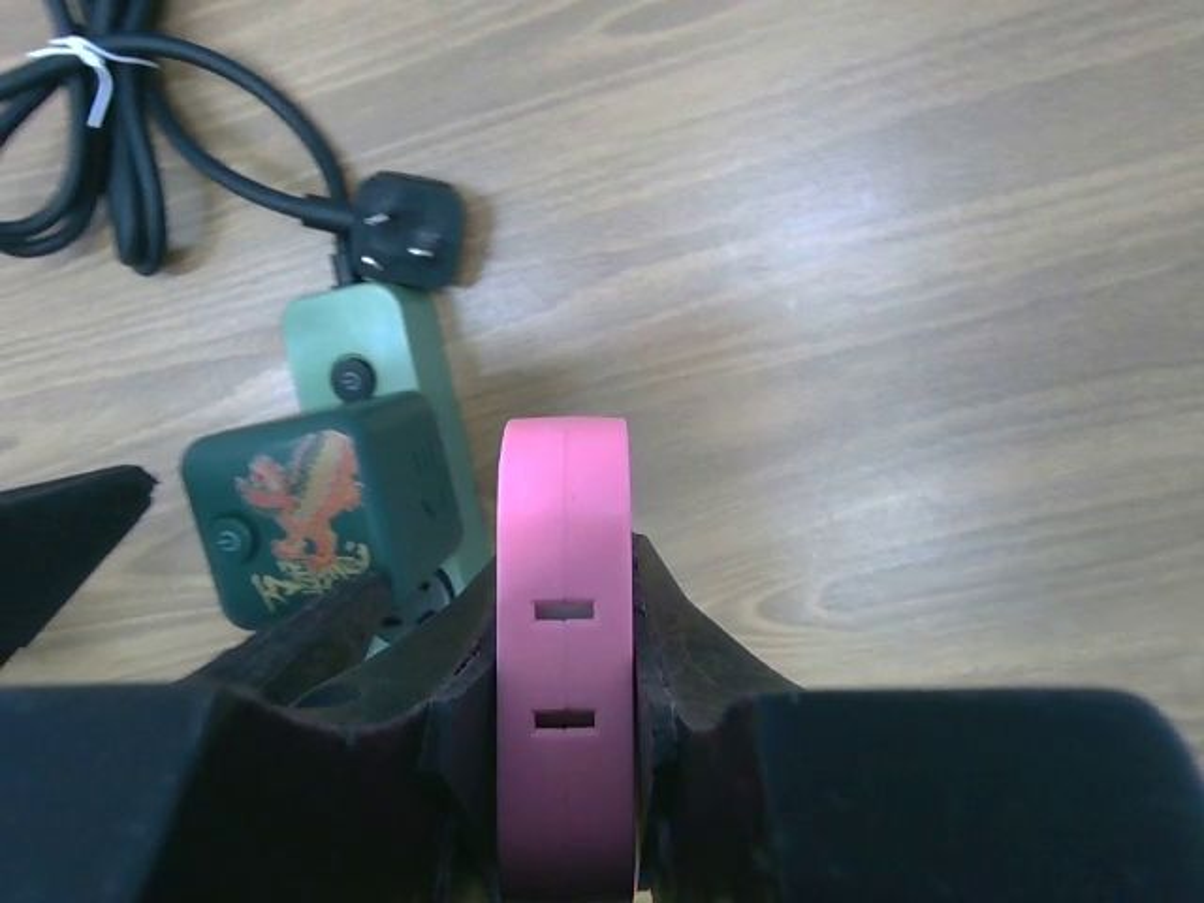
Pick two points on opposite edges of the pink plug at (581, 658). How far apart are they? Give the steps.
Real size ≈ 1.7 cm
Edges: (498, 659), (633, 658)
Size in the image = sqrt((633 - 498)^2 + (659 - 658)^2) = 135 px
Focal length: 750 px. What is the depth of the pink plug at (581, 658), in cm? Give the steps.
Distance = focal length * real size / size in the image = 750 * 1.7 / 135 = 9.4 cm
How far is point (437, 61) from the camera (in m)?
0.256
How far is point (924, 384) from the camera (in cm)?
25.4
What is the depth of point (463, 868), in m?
0.080
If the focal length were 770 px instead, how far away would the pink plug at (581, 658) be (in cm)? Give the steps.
Distance = focal length * real size / size in the image = 770 * 1.7 / 135 = 9.7 cm
